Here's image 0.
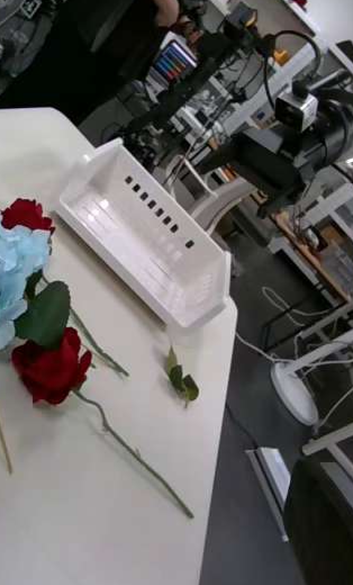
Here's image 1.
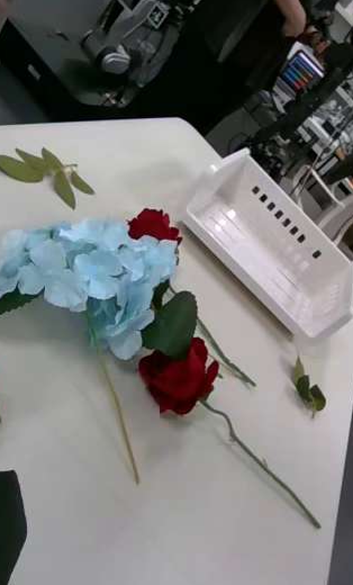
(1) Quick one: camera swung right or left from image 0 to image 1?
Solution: left
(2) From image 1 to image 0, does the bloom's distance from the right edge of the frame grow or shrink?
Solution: grow
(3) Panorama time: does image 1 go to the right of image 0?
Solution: no
